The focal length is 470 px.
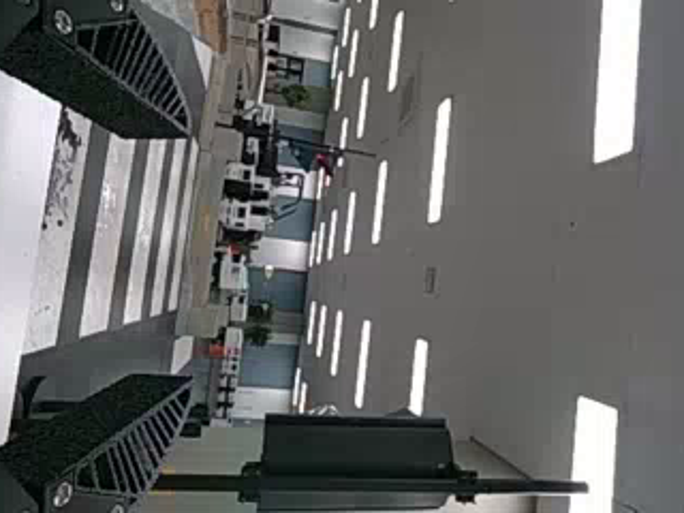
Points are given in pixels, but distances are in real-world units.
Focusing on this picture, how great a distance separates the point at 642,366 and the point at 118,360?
3.774 metres

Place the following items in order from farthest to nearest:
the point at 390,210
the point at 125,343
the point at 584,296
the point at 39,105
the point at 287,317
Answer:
the point at 287,317 → the point at 390,210 → the point at 125,343 → the point at 584,296 → the point at 39,105

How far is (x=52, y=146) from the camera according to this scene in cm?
74.1

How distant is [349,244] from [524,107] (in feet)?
19.461

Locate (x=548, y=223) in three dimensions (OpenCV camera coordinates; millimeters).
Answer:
(1221, -196, 2689)

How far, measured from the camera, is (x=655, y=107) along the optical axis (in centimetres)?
197.5

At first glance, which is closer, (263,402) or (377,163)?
(377,163)

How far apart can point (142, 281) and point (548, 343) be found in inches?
139.17

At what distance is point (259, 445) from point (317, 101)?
13.009 m

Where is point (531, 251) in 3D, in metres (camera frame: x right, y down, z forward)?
(1.176, -0.033, 2.829)

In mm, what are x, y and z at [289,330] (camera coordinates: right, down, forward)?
(-1631, 2325, 14748)

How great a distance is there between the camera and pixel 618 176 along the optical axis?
2.146 m

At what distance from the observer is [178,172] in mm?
5309

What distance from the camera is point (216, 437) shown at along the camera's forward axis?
2811 mm

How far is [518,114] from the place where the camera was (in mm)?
3205

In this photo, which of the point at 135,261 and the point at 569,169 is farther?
the point at 135,261

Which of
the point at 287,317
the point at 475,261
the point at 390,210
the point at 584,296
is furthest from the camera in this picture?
the point at 287,317

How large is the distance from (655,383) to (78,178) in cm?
305.1

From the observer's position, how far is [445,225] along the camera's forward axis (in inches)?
169.67

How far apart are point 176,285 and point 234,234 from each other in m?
4.200

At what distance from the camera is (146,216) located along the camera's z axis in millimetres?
4204

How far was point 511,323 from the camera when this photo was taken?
2952mm
